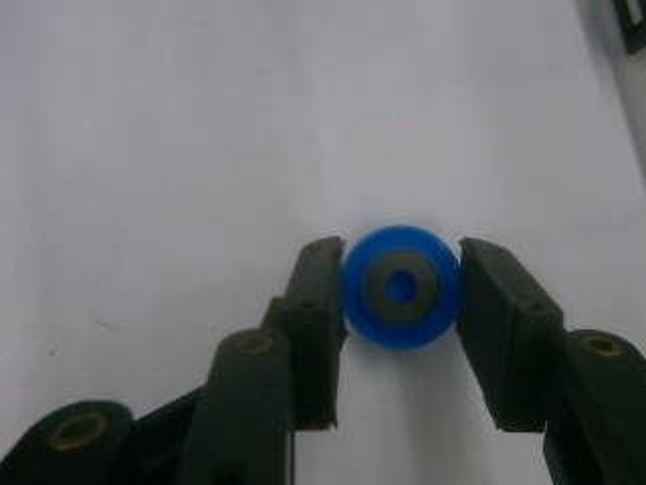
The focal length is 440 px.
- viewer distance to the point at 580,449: 6 centimeters
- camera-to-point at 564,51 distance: 12 centimeters
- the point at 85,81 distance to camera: 13 centimeters
